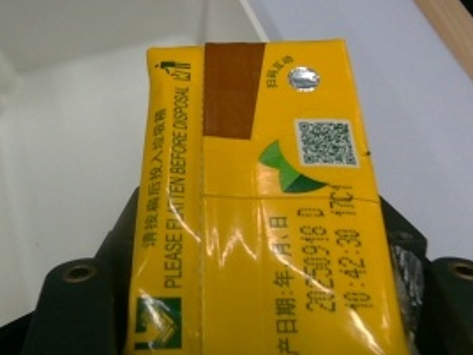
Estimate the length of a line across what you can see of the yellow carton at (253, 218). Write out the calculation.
True size ≈ 4.7 cm
Endpoints: (138, 223), (380, 214)
Apparent size = √((380 - 138)² + (223 - 214)²) = 242 px
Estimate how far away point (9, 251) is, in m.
0.25
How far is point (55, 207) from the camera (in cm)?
26.9
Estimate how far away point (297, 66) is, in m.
0.09
